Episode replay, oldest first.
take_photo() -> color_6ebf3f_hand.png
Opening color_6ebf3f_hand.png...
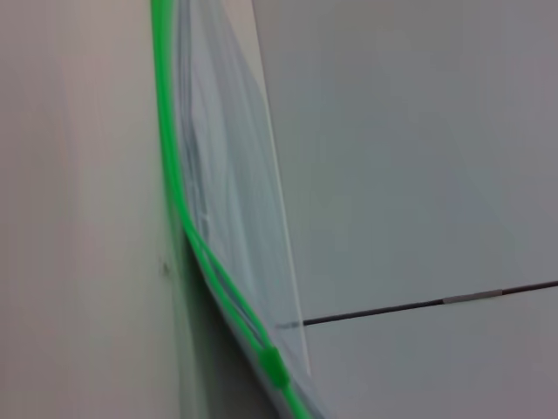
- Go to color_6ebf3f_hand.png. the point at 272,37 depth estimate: 487 millimeters.
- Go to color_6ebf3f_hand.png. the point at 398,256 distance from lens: 417 millimeters.
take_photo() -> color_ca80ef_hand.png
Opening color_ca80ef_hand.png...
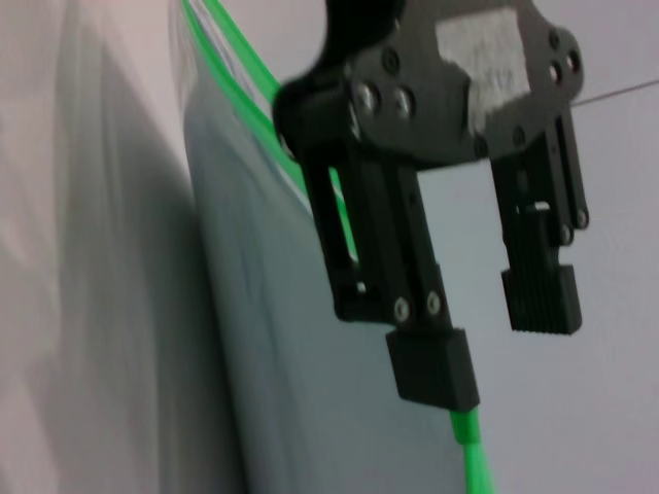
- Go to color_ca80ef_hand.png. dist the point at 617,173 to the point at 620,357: 133 millimeters.
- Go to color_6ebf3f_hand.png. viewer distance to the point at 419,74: 448 millimeters.
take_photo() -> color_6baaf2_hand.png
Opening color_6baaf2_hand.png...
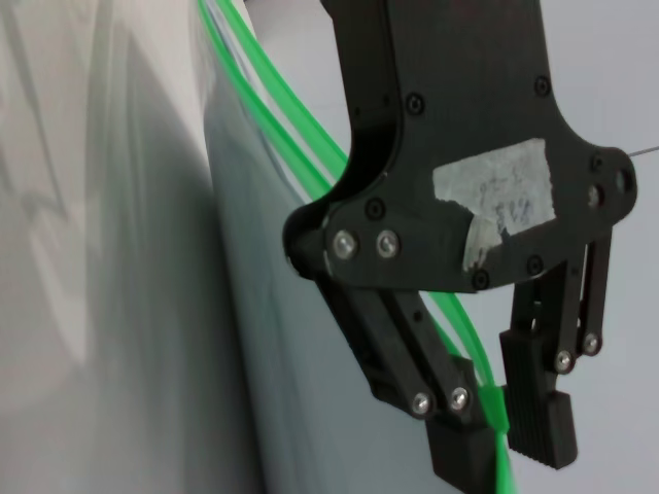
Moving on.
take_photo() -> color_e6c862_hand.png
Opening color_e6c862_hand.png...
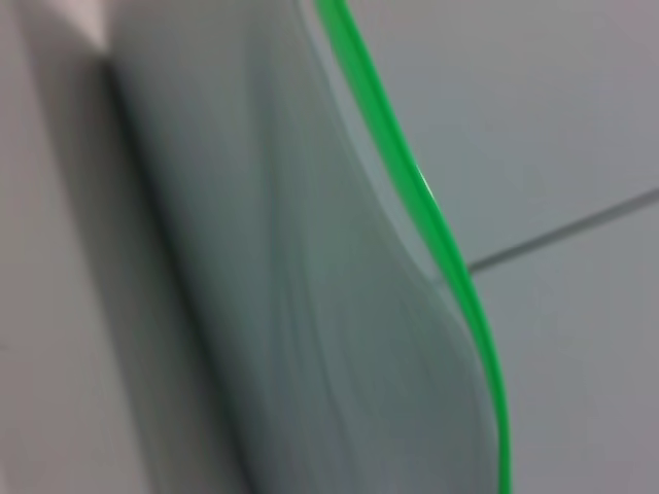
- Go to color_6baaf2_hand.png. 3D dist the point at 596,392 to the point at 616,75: 254 millimeters.
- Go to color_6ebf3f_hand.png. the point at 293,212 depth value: 444 millimeters.
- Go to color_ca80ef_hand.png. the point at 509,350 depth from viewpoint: 419 millimeters.
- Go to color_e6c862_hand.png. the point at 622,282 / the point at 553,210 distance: 56 millimeters.
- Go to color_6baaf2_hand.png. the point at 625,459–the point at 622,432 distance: 17 millimeters.
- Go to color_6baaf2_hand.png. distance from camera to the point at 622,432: 412 millimeters.
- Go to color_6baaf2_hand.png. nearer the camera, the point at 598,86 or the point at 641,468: The point at 641,468.
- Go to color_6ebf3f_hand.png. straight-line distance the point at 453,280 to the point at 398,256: 45 millimeters.
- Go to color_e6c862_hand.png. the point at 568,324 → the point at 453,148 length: 125 millimeters.
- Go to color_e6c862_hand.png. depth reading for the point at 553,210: 371 millimeters.
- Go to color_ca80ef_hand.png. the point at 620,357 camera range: 408 millimeters.
